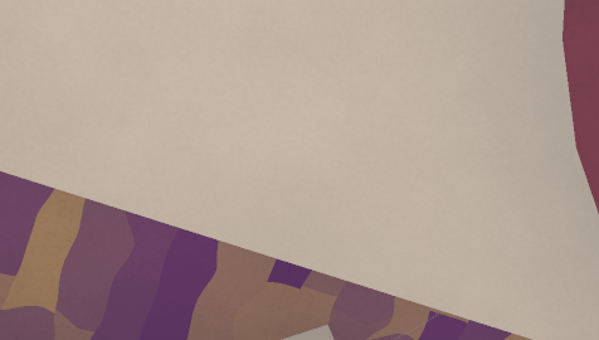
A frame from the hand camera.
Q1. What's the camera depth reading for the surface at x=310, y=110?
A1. 0.196 meters

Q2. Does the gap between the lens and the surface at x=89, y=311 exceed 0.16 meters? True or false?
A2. true

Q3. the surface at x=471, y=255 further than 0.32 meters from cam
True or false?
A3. false

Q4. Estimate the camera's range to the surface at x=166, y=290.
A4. 0.215 meters

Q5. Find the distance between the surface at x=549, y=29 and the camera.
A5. 0.191 meters

